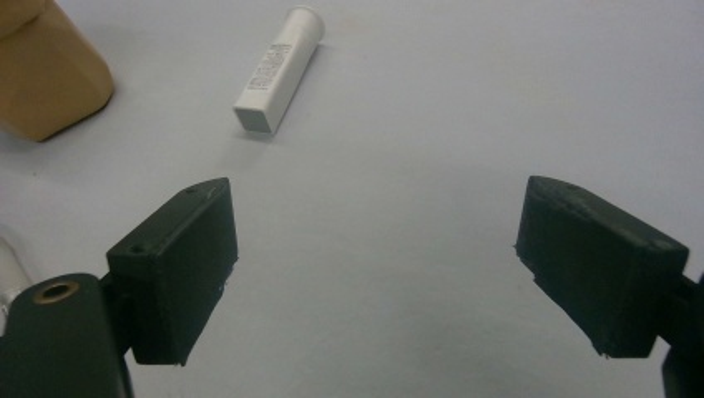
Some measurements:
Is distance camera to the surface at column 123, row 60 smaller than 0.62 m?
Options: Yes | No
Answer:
Yes
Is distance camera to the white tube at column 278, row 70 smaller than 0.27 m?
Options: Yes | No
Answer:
Yes
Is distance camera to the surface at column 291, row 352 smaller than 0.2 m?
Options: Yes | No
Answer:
Yes
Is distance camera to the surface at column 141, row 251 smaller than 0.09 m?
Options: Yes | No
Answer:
Yes
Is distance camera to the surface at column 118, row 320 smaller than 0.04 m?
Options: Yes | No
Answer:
No
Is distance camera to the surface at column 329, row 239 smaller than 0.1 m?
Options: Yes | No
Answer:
No
